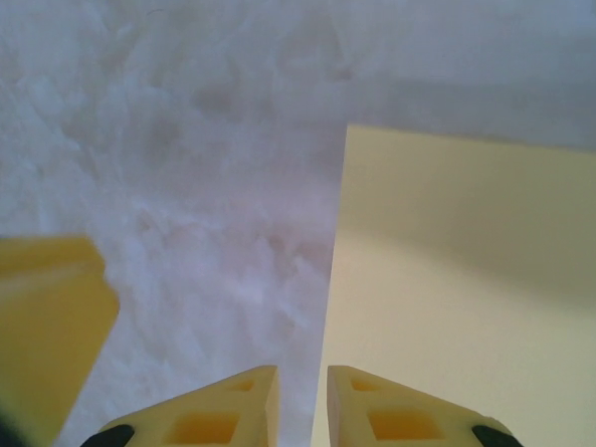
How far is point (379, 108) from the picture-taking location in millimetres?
146

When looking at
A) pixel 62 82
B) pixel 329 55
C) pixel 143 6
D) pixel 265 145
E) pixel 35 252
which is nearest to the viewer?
pixel 35 252

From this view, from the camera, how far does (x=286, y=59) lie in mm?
164

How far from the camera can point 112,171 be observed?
0.24 m

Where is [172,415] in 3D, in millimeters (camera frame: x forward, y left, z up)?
(66, 21, -33)

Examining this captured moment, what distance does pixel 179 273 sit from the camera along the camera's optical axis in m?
0.22

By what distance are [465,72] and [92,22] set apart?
0.21m

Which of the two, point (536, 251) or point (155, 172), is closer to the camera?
point (536, 251)

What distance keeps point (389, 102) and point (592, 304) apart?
92 millimetres

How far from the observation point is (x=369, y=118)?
148mm

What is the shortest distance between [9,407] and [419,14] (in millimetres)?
152

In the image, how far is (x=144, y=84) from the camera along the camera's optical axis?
0.21 meters

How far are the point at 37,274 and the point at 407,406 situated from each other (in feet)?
0.35

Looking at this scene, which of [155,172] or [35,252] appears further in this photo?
[155,172]

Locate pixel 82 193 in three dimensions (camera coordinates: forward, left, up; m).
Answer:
(0.258, 0.140, 0.020)

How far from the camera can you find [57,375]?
0.250ft

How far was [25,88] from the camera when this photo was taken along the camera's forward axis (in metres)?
0.28

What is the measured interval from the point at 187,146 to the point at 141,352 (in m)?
0.13

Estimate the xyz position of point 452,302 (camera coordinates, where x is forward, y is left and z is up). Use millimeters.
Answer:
(139, -55, -28)

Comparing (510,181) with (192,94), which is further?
(192,94)

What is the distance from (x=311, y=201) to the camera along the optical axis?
0.17 metres

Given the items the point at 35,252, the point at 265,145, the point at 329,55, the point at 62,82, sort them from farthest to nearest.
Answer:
the point at 62,82 → the point at 265,145 → the point at 329,55 → the point at 35,252

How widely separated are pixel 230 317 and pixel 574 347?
0.473 feet
